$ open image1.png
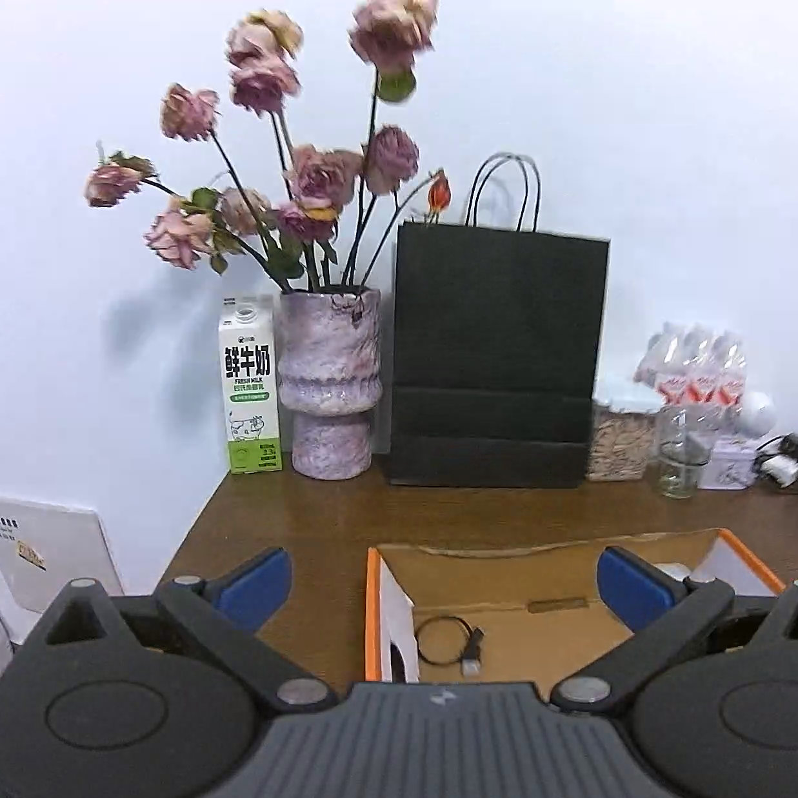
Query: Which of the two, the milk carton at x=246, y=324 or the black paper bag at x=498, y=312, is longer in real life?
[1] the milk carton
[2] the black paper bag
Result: 2
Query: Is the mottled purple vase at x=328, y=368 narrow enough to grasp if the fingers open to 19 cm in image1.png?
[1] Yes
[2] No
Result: 1
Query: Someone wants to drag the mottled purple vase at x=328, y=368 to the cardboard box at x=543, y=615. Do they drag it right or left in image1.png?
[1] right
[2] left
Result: 1
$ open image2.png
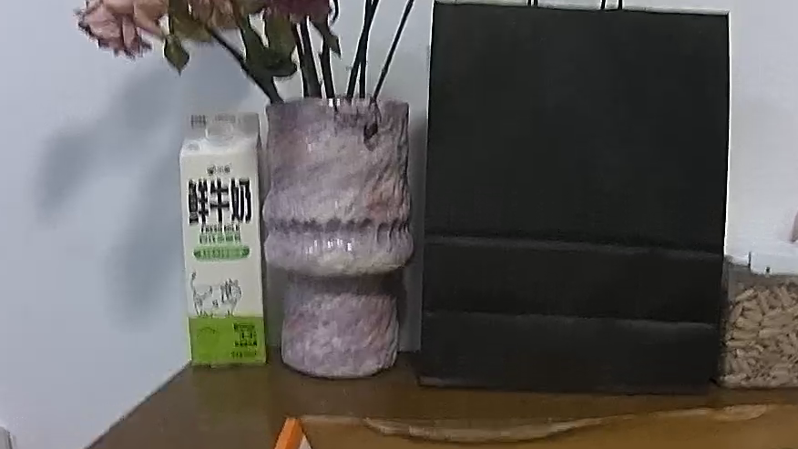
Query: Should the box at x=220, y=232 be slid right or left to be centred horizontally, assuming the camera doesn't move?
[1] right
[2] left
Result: 1
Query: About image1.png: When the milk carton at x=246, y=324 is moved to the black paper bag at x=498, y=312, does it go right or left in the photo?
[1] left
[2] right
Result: 2
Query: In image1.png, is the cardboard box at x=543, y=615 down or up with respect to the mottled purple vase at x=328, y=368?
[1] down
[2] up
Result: 1
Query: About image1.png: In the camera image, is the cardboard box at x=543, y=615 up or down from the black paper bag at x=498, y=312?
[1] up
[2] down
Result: 2
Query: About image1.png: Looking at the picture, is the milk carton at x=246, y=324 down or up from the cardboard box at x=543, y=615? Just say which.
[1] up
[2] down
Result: 1
